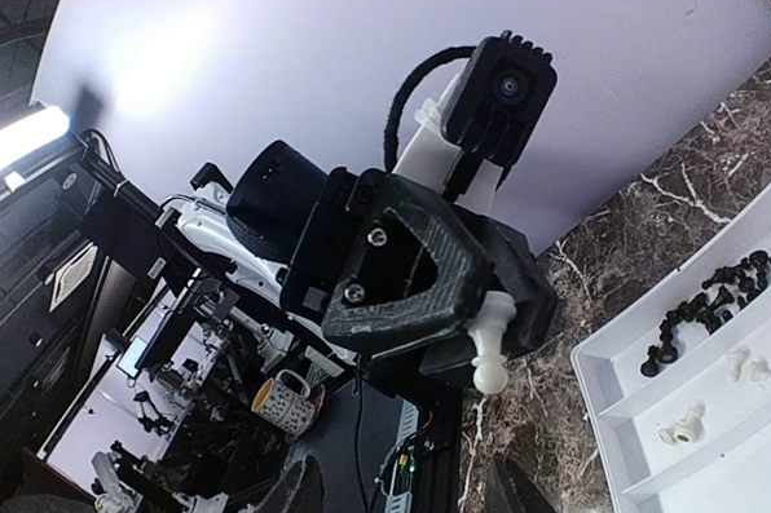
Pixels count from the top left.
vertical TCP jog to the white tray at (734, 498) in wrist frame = Down by 16cm.
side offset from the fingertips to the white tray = Right by 23cm.
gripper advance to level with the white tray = 6cm.
